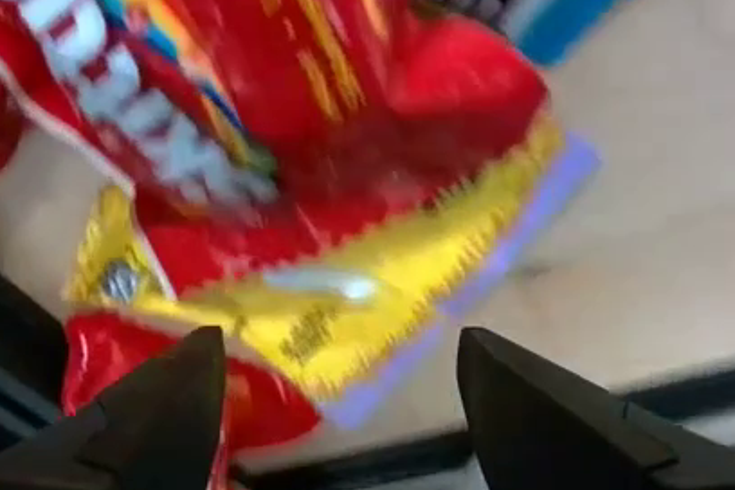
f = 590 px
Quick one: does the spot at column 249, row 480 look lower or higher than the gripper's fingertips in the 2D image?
lower

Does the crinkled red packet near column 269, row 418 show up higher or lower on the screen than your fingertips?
lower

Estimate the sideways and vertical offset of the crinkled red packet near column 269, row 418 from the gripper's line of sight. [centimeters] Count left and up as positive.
1.7, -3.3

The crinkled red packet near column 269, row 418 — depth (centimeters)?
14.5

